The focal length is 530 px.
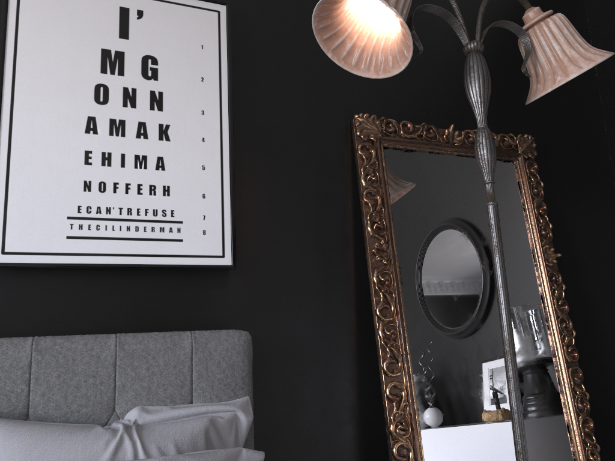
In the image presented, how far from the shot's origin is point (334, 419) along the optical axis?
201 centimetres

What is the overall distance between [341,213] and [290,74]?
625 mm

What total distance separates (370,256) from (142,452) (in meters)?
1.10

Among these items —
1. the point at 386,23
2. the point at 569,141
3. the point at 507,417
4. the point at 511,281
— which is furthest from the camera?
the point at 569,141

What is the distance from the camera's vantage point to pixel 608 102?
290cm

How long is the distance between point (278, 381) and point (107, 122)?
1107mm

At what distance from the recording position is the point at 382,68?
65.6 inches

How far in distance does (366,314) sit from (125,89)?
125cm

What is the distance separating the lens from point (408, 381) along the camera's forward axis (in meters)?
1.99

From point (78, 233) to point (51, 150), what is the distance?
0.96 ft

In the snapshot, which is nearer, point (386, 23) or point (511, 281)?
point (386, 23)

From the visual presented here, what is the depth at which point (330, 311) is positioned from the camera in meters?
2.09

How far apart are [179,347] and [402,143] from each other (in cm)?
128

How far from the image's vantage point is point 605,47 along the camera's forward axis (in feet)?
9.60

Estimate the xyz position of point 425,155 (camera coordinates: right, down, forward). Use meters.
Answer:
(0.52, -0.38, 2.37)

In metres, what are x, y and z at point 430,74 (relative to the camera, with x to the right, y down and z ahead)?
(0.58, -0.79, 2.52)

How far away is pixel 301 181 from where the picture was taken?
2152 mm

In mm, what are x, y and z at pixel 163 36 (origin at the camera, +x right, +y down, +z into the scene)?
(-543, -770, 2000)

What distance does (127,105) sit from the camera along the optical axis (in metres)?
1.90

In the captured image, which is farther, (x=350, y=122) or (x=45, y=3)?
(x=350, y=122)

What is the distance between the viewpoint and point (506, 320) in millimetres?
1554

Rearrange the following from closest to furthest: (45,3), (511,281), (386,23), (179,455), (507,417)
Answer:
(179,455)
(386,23)
(45,3)
(507,417)
(511,281)

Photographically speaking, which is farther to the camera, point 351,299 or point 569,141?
point 569,141
